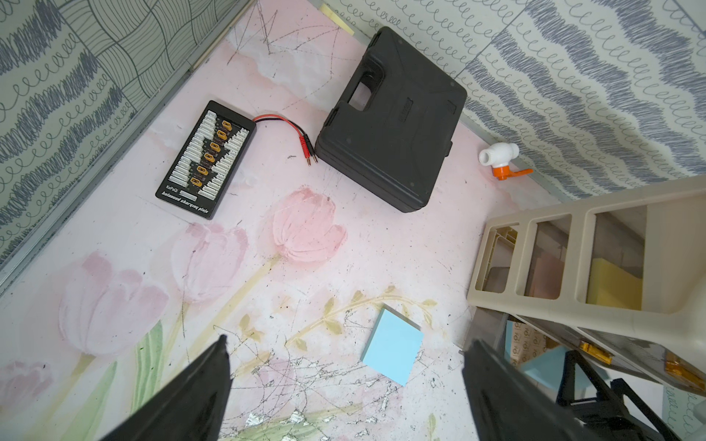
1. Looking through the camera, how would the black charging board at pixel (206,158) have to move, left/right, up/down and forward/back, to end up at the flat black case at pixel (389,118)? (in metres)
Right 0.250 metres, up 0.065 metres, forward 0.042 metres
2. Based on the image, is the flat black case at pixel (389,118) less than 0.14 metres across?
No
